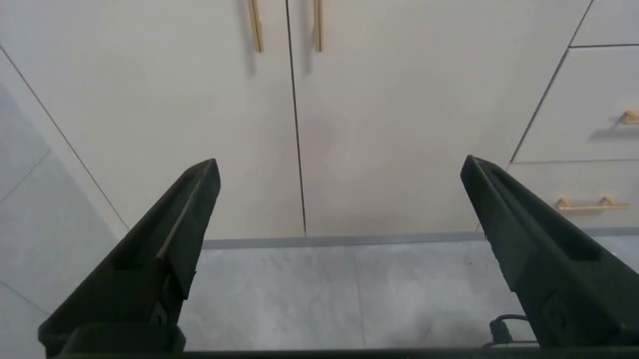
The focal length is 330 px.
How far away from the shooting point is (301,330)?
724 mm

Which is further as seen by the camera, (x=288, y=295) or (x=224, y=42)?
(x=288, y=295)

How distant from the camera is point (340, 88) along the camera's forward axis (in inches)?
19.67

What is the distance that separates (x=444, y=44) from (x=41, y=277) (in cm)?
76.1

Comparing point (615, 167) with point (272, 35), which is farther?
point (615, 167)

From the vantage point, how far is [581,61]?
0.484m

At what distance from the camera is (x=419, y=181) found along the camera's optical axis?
64.9cm

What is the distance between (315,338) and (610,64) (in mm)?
724

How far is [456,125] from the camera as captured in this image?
55.5 centimetres

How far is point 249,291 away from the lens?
79.1 cm

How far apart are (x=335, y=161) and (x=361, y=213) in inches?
6.50

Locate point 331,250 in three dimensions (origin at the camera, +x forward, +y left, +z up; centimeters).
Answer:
(87.0, -3.6, -17.8)

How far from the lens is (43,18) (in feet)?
1.393

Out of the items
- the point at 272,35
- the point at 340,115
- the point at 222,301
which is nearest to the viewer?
the point at 272,35

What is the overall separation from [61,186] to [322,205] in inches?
19.56

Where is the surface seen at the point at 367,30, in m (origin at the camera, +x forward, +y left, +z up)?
(0.440, -0.067, 0.209)

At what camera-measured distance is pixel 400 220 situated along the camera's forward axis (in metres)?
0.734

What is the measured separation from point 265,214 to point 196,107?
27.8 centimetres

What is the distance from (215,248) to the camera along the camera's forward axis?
0.877 metres

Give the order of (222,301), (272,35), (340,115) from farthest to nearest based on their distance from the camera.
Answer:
(222,301)
(340,115)
(272,35)

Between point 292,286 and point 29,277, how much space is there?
19.72 inches

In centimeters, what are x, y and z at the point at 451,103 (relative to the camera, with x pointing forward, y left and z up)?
(52.5, -21.6, 13.1)
